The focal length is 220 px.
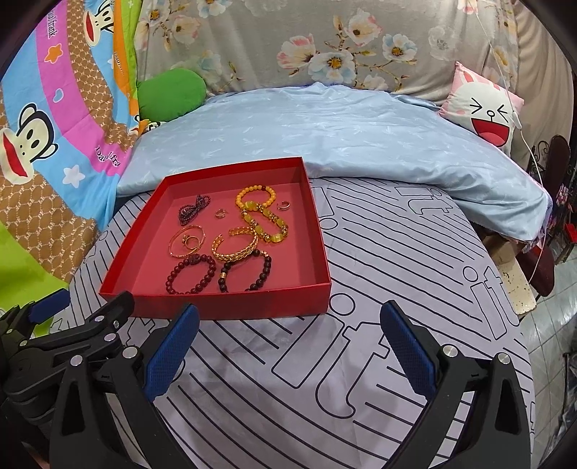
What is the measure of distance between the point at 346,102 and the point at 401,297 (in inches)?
30.51

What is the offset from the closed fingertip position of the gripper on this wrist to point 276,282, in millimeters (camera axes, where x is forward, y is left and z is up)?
(103, 15, -5)

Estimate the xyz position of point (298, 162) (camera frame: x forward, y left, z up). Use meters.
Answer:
(0.337, -0.014, 0.127)

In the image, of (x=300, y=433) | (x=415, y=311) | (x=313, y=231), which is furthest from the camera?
(x=313, y=231)

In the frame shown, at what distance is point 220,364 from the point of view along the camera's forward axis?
0.17 m

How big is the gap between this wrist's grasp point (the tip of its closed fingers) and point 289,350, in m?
0.08

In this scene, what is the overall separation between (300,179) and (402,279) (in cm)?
22.5

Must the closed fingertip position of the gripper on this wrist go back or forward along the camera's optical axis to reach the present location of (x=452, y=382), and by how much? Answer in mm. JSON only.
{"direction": "back", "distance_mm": 85}

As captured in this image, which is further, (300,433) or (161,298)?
(161,298)

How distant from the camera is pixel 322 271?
205 mm

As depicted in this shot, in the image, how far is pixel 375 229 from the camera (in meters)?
0.28

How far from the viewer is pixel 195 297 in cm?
17.0

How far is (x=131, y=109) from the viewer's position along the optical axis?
581 millimetres

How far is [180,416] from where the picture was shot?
0.445ft

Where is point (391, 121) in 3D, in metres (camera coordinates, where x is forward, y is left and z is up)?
(0.550, -0.306, 0.366)

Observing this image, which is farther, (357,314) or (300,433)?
(357,314)

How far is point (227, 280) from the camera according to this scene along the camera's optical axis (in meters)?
0.24

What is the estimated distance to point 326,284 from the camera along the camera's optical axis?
16.7cm

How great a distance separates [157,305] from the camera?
18.0 cm

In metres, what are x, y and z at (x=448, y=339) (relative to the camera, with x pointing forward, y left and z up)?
(0.164, -0.156, -0.095)

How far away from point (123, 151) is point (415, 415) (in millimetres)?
781

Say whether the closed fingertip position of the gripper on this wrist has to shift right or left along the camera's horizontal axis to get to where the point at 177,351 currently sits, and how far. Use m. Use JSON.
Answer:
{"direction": "left", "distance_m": 0.047}

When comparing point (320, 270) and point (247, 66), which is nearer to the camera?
point (320, 270)

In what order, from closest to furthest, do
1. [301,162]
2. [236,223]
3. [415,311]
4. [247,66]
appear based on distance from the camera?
[415,311] < [236,223] < [301,162] < [247,66]

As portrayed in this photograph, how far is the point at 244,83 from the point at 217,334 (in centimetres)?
109.9

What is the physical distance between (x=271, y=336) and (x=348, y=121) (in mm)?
559

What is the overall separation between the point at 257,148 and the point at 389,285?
0.34 m
